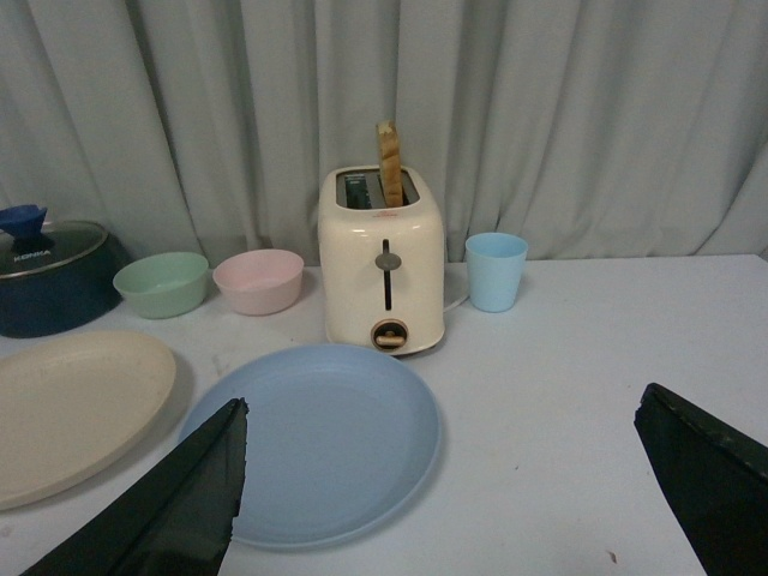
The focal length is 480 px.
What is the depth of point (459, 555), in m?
0.340
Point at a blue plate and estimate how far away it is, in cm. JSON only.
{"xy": [342, 447], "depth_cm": 42.1}
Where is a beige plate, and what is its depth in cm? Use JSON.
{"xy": [81, 395], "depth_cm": 48.6}
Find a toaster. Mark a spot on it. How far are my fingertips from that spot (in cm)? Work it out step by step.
Where the fingertips would meet: at (422, 401), depth ≈ 10.0 cm
Toaster: at (382, 255), depth ≈ 45.6 cm
Forward = object depth - fingertip depth = 45.6 - 10.0 = 35.6 cm
Right of the fingertips ≈ -1.0 cm
Down from the fingertips ≈ -6.0 cm
Total distance = √(forward² + right² + down²) = √(35.6² + (-1.0)² + (-6.0)²) = 36.1 cm
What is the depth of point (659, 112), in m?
0.602
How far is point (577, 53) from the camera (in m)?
0.564
